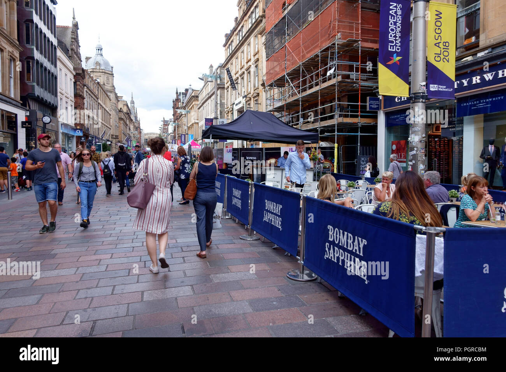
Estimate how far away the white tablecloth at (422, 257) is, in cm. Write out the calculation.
Edge pixels: (435, 236), (434, 280)
Physical span ≈ 33.8 cm
Apparent span = √((435 − 434)² + (280 − 236)²) = 44 px
Focal length ≈ 340 px
Depth = focal length × physical span / apparent span = 340 × 33.8 / 44 = 261.2 cm
